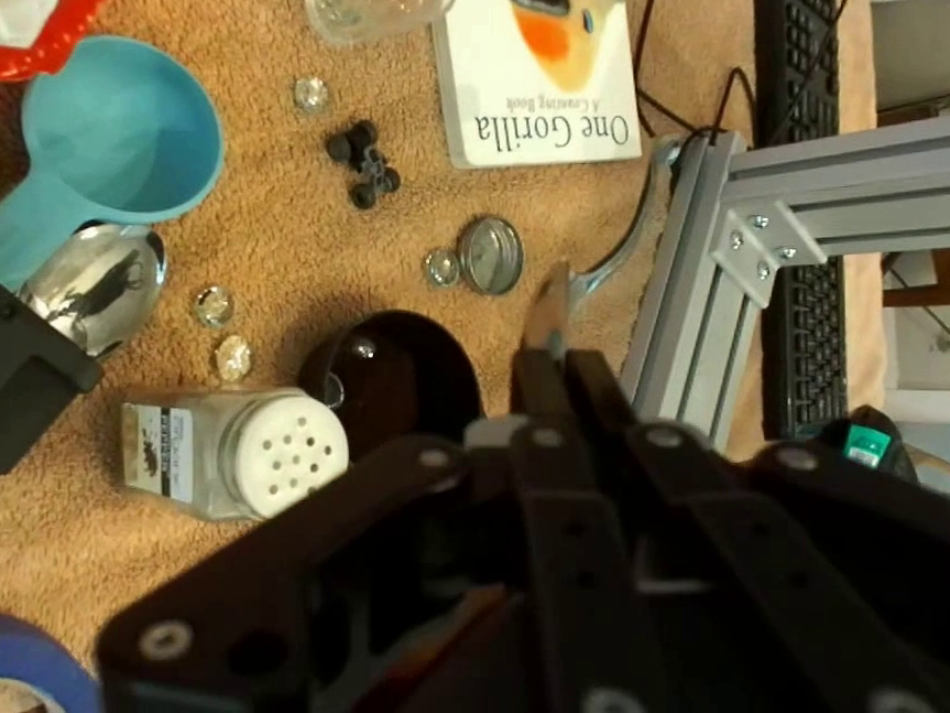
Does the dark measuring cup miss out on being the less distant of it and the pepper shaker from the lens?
yes

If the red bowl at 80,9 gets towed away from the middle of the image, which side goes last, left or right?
right

